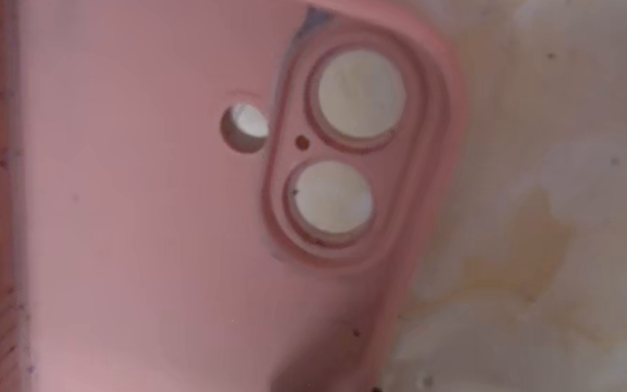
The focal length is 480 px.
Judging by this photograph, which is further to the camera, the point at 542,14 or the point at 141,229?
the point at 141,229

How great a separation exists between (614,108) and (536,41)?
0.052ft

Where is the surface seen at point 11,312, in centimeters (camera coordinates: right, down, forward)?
(-6.2, 2.2, 10.1)

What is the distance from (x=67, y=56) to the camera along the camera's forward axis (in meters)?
0.078

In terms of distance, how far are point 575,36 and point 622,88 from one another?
0.035 ft

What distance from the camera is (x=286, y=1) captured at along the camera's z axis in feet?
0.224

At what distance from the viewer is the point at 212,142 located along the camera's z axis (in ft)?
0.259

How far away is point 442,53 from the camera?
0.067 meters

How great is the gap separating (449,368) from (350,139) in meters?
0.049

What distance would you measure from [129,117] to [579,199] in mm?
76

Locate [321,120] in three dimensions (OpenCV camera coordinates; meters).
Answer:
(0.001, -0.012, 0.076)

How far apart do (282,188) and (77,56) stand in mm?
39

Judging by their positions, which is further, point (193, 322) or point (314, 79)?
point (193, 322)

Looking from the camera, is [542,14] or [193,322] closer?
[542,14]

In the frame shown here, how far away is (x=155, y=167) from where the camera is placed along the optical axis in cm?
8.2

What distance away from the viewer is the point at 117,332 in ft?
0.326

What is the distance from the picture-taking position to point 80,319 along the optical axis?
0.100 metres

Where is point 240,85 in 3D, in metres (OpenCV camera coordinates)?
(-0.011, -0.016, 0.074)

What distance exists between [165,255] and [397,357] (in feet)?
0.160

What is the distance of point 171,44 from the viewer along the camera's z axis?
7.4 centimetres

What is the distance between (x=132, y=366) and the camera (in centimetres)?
10.3
